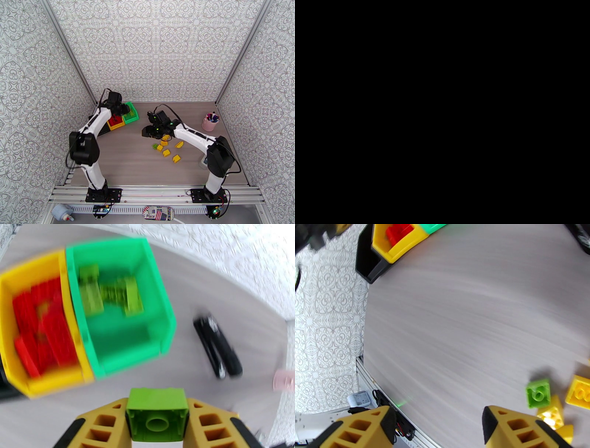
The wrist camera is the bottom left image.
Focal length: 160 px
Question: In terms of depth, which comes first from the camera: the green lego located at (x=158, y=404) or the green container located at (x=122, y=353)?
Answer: the green lego

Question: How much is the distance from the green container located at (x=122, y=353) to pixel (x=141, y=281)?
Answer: roughly 113 millimeters

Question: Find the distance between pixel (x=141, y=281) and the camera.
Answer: roughly 230 millimeters

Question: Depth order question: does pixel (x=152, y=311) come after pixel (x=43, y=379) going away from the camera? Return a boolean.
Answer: true

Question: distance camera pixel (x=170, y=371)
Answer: roughly 284 millimeters

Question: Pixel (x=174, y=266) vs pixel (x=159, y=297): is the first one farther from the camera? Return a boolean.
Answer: true

